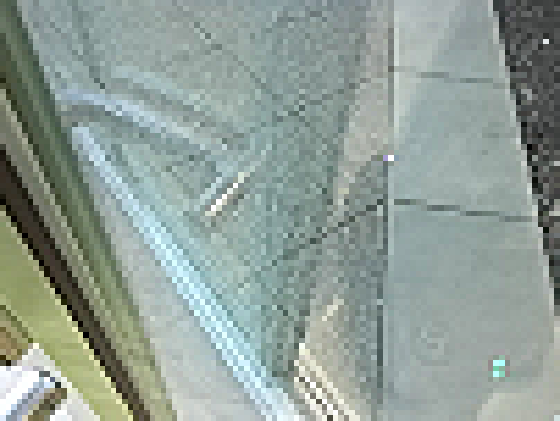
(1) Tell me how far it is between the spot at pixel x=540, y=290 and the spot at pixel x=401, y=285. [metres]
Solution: 0.374 m
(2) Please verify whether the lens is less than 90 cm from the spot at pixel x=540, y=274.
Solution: no
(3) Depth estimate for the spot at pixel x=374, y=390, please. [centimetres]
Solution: 120.1 cm
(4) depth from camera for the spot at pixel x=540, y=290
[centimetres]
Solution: 127.9 cm
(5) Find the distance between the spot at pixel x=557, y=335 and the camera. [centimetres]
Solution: 124.3 cm
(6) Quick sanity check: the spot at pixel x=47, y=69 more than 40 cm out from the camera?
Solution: no
